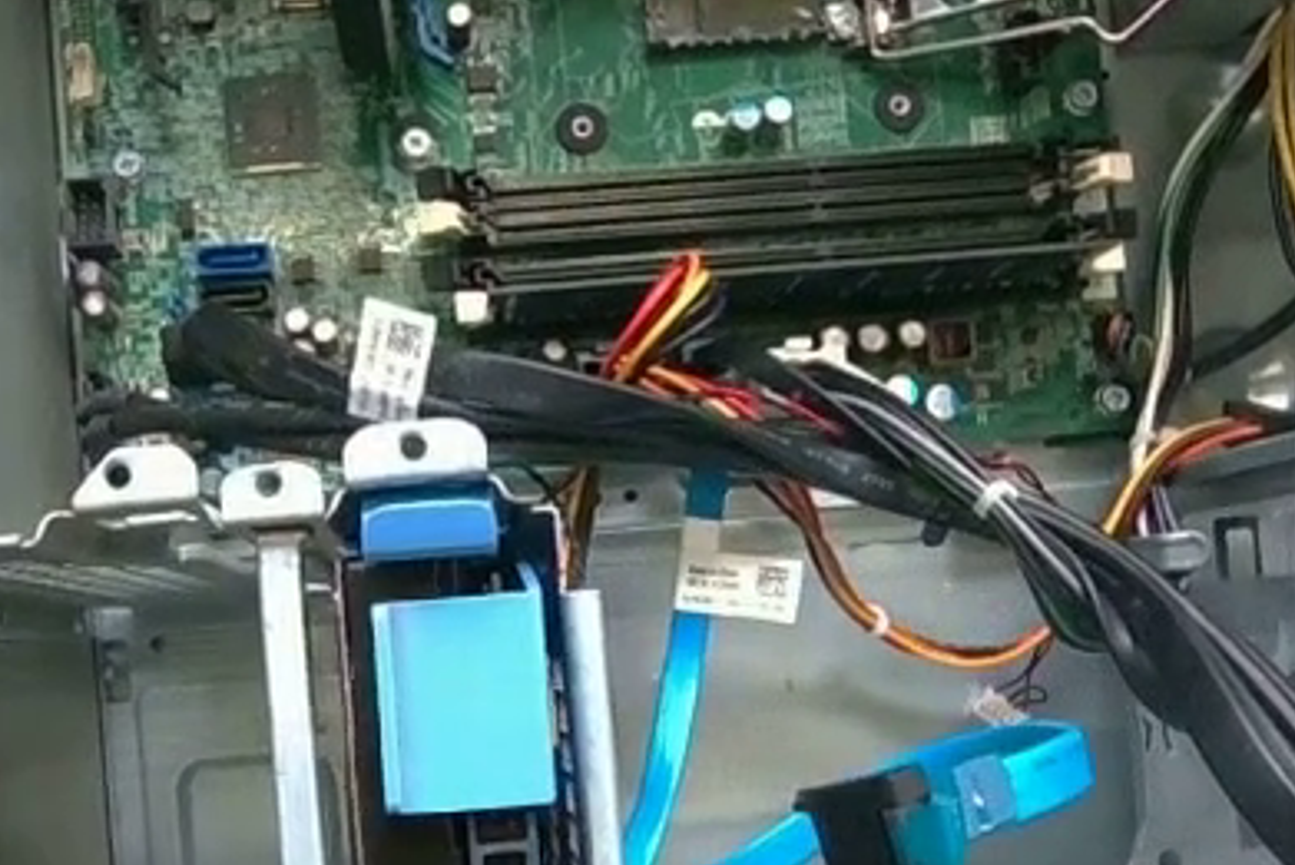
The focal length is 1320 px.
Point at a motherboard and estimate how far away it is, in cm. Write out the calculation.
Location: (455, 61)
Opposite edges: (64, 122), (1104, 122)
Size in the image = 1104 − 64 = 1040 px
Real size ≈ 24.3 cm
Depth = focal length × real size ÷ size in the image = 1320 × 24.3 ÷ 1040 = 30.8 cm
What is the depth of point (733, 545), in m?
0.26
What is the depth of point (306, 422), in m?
0.24
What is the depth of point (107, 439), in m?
0.27
